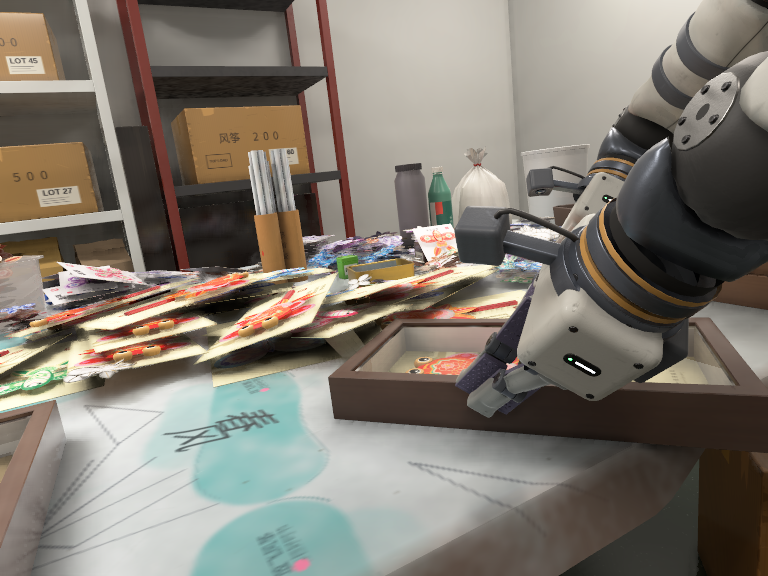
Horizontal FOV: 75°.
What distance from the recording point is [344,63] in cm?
273.5

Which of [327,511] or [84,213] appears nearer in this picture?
[327,511]

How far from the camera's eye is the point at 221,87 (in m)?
2.205

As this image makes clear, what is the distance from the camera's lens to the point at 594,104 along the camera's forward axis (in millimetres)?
2809

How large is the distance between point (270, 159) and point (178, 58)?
0.706 metres

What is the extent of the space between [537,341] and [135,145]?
2.116m

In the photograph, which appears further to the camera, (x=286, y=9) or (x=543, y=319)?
(x=286, y=9)

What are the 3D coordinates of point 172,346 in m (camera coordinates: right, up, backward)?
(-0.285, -0.079, -0.675)

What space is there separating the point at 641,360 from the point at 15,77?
7.280 feet

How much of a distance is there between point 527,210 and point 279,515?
3328 millimetres

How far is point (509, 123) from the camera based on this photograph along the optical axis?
131.47 inches

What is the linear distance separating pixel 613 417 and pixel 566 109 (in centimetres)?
300.0

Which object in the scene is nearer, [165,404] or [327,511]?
[327,511]

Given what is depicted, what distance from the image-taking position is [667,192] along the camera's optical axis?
19.7 cm

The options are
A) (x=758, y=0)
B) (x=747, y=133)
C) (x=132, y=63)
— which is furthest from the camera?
(x=132, y=63)

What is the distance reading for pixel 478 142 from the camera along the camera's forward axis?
3237 millimetres

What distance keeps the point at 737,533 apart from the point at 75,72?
271.2 cm

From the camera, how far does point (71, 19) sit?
2.129 m

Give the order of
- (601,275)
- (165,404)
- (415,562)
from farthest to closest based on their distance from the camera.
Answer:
1. (165,404)
2. (415,562)
3. (601,275)

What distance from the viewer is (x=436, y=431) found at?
41.6 centimetres

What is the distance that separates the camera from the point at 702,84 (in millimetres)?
428

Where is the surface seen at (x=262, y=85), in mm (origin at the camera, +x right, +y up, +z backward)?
(-549, 916, -2260)

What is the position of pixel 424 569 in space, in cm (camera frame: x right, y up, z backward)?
(2.3, -15.6, -27.8)
